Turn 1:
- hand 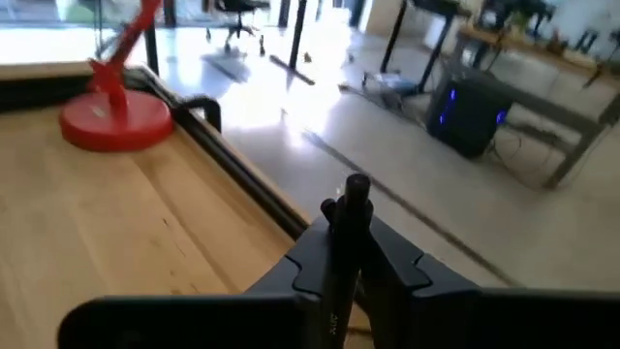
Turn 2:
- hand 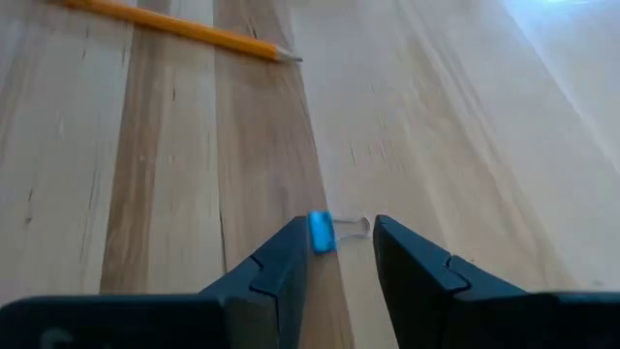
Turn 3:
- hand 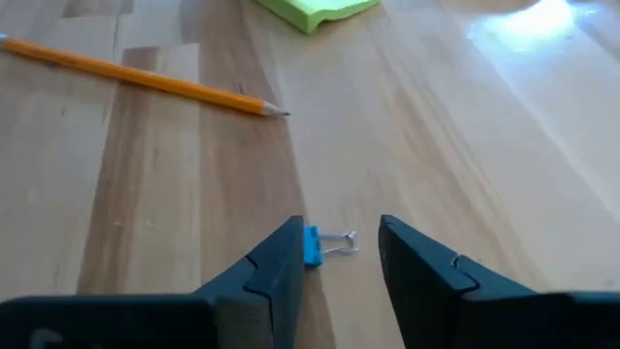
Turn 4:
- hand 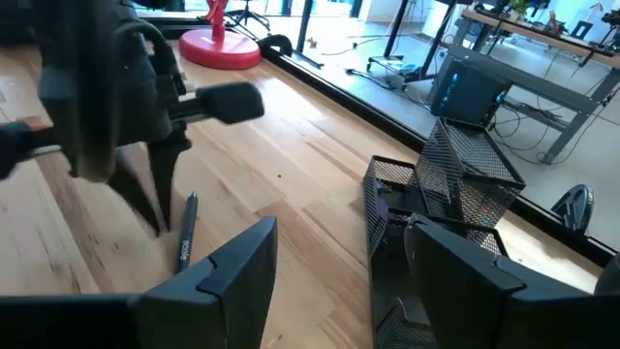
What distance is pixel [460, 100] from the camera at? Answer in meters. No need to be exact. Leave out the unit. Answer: 2.6
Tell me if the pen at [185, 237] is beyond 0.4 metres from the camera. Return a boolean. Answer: false
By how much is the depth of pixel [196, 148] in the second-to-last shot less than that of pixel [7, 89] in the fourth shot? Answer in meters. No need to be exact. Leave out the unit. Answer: 0.2
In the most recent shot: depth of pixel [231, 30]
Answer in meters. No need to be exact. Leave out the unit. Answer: 0.7
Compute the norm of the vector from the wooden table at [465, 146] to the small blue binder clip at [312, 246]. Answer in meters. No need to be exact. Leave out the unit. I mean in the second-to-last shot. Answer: 0.1
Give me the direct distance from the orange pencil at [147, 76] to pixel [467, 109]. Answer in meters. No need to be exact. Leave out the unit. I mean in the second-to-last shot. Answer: 0.2
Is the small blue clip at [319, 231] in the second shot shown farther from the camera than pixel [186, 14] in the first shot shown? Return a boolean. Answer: false
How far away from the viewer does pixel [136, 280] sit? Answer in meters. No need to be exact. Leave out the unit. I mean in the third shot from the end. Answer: 0.1
